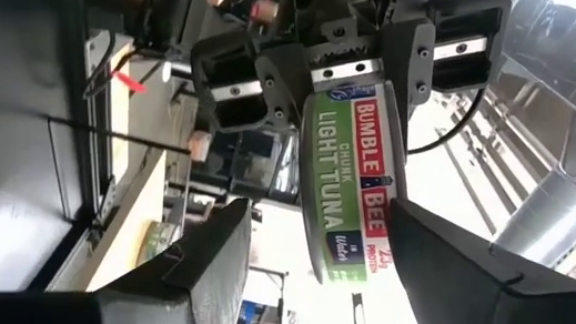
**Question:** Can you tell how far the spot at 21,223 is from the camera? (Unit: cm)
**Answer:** 45.3 cm

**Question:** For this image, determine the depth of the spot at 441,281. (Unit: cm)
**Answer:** 7.7 cm

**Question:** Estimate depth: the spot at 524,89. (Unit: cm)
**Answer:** 268.7 cm

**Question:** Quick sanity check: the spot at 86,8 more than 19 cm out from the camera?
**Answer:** yes

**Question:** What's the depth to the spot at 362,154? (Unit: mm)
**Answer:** 114 mm

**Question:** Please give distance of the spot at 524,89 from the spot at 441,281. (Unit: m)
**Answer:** 3.207 m

